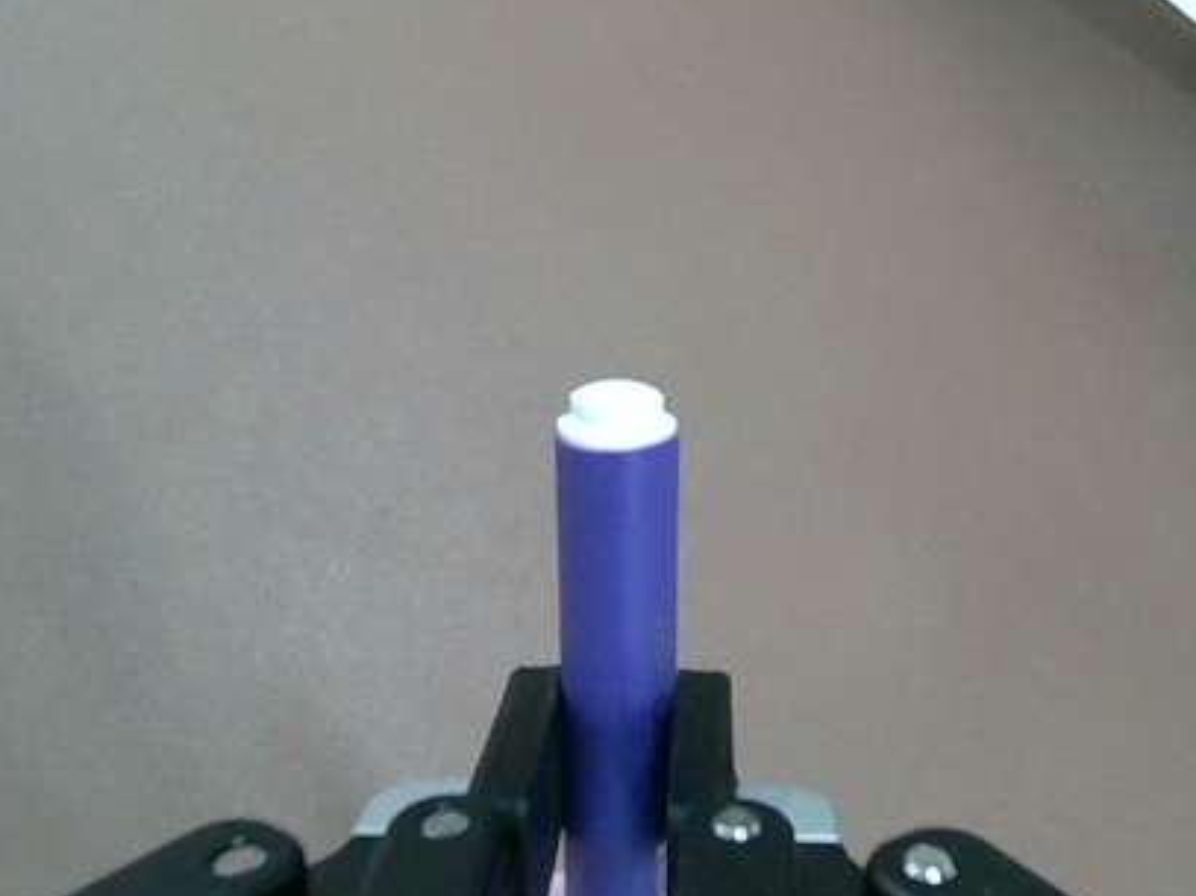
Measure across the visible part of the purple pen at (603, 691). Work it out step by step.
True size ≈ 1.5 cm
Endpoints: (559, 691), (674, 691)
Size in the image = 674 − 559 = 115 px
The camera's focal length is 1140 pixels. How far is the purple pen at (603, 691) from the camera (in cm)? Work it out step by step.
Distance = focal length × true size ÷ size in the image = 1140 × 1.5 ÷ 115 = 14.9 cm
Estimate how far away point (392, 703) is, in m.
0.266
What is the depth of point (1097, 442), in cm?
36.0
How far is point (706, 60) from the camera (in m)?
0.392
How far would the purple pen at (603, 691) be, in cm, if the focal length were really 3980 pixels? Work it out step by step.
Distance = focal length × true size ÷ size in the image = 3980 × 1.5 ÷ 115 = 51.9 cm
